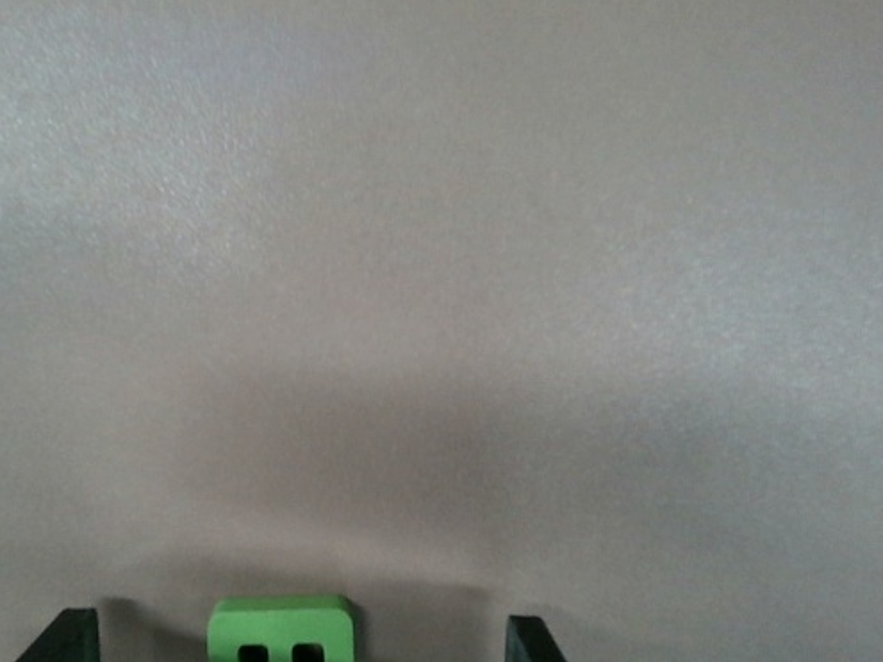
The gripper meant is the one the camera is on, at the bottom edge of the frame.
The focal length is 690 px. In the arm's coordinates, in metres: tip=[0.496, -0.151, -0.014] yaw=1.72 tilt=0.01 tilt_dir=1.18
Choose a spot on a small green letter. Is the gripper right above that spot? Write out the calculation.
Small green letter: pixel (288, 650)
Going straight down, the gripper lands at: (302, 647)
Offset right in the picture: about -0.002 m
Offset up in the picture: about 0.007 m
Picture right, in the arm's axes = (cos(yaw), sin(yaw)) = (cos(1.72), sin(1.72)) = (-0.149, 0.989)
Picture up, in the arm's axes = (-sin(yaw), cos(yaw)) = (-0.989, -0.149)
Move = offset right * picture right + offset up * picture up = -0.002 * (-0.149, 0.989) + 0.007 * (-0.989, -0.149) = (-0.007, -0.003) m
Target = tip + move = (0.496, -0.151) + (-0.007, -0.003) = (0.489, -0.154) m
Length of the move = sqrt((-0.007)^2 + (-0.003)^2) = 0.008 m
Lined up (within 0.02 m)? 0.008 < 0.02, so yes
